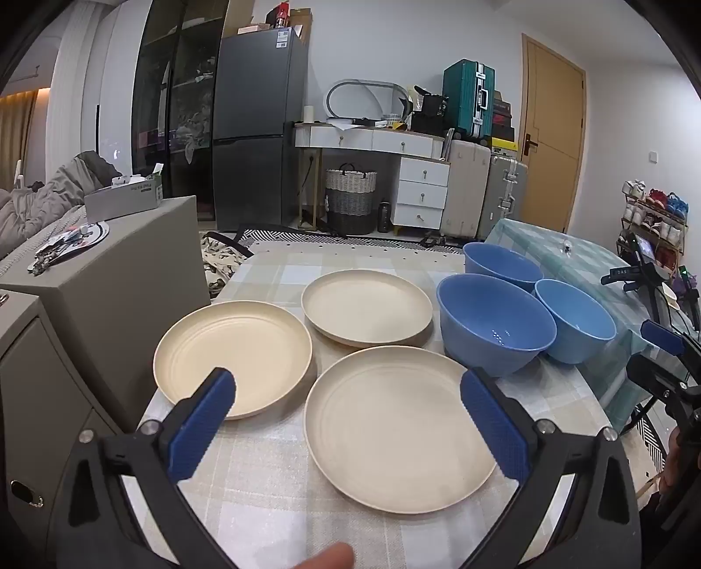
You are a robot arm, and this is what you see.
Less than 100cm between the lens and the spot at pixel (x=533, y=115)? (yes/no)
No.
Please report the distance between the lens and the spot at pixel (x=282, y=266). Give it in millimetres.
530mm.
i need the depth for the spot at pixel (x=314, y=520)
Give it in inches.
6.1in.
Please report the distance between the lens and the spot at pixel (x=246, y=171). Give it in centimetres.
150.7cm.
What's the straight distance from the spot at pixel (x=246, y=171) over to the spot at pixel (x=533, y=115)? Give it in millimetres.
2492mm.
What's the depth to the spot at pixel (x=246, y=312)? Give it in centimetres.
36.8cm.
